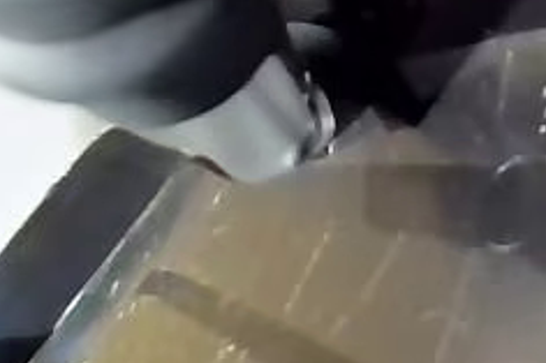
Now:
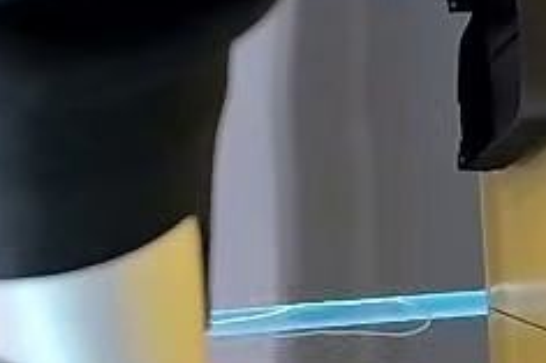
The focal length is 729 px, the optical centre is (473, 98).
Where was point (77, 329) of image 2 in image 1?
moved
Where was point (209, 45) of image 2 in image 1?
on the gripper
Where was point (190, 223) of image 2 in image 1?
on the gripper
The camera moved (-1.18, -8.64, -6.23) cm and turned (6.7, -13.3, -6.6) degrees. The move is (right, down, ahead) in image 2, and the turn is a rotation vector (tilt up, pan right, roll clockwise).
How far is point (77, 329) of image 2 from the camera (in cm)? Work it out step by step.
In image 1: it moved, so can't triangulate
Depth ≈ 6.7 cm
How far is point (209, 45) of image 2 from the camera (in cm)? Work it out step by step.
In image 1: it moves with the camera, so can't triangulate
Depth ≈ 6.1 cm
